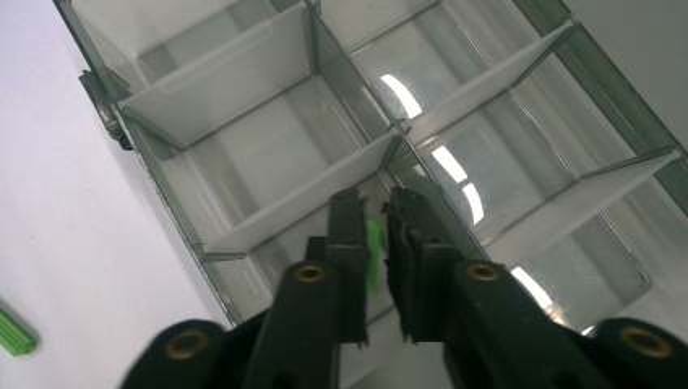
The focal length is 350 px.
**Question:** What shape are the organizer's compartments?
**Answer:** Rectangular

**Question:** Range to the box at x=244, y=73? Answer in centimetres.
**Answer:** roughly 11.8 cm

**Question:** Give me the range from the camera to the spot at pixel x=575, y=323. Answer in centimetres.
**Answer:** roughly 13.0 cm

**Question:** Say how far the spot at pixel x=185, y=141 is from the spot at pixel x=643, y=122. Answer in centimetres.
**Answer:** roughly 15.3 cm

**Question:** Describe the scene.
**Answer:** A dark gripper reaches over a clear plastic organizer split into compartments by whitish panels. A small green object is visible between the gripper's fingers, and another green piece lies on the white surface at the left. Bright light reflects off the clear plastic.

